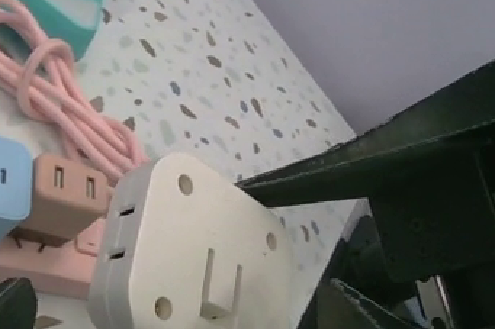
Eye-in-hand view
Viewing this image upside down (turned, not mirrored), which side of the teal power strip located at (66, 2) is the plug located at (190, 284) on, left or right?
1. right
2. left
2. left
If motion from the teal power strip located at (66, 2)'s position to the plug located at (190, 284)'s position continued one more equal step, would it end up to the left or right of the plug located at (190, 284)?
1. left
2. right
2. right
